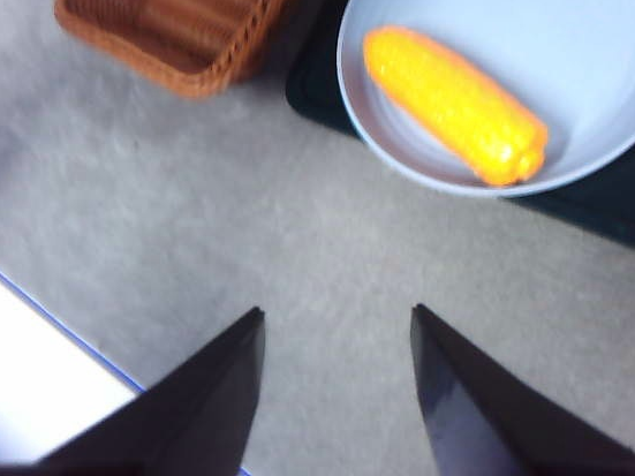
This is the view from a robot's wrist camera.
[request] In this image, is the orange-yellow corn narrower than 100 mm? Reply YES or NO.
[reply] YES
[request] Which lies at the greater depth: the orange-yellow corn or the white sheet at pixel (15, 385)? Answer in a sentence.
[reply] The more distant is the white sheet.
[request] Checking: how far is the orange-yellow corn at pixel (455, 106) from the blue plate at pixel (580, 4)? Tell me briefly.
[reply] Straight line: 109 mm.
